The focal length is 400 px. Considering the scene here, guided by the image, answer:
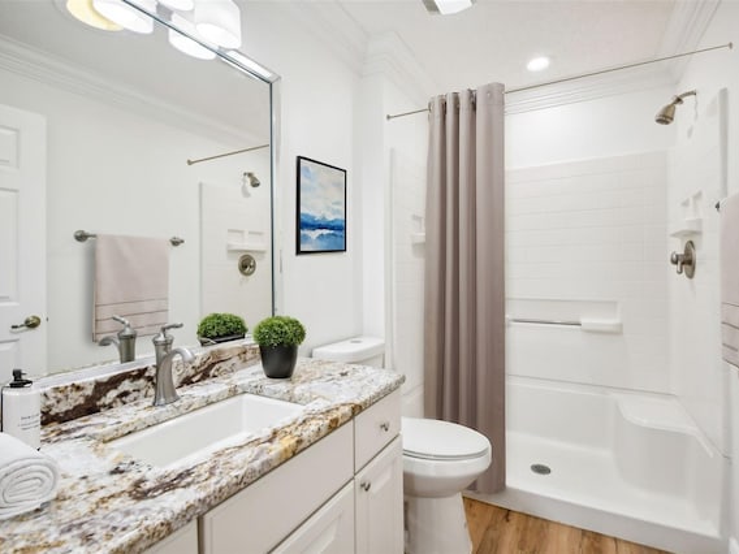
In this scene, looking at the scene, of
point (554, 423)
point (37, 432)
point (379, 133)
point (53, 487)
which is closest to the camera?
point (53, 487)

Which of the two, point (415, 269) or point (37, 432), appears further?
point (415, 269)

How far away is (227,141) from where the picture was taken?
57.9 inches

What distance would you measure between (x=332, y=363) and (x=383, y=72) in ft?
5.41

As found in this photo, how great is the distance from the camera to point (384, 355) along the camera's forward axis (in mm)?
2195

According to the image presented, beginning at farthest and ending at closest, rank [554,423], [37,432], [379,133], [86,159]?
1. [554,423]
2. [379,133]
3. [86,159]
4. [37,432]

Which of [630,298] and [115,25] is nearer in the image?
[115,25]

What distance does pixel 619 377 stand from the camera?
2.54 metres

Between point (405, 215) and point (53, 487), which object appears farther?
point (405, 215)

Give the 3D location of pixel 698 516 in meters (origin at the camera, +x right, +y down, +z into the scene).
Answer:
(1.49, 1.09, 1.78)

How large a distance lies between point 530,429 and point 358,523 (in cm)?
199

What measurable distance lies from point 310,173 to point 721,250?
171 centimetres

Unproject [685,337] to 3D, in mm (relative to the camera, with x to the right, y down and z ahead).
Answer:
(1742, 334, 2171)

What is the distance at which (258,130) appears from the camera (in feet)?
5.31

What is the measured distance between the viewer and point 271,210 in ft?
5.51

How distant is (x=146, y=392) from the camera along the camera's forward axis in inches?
46.2

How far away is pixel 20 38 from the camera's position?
3.11ft

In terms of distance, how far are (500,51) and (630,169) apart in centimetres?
114

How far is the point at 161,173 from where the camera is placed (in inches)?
48.7

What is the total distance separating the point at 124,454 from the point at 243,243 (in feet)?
2.92

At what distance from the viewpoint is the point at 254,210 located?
63.0 inches

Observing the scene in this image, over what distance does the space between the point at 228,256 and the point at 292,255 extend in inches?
13.8

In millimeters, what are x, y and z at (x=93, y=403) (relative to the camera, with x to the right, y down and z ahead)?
(-726, 333, 1047)
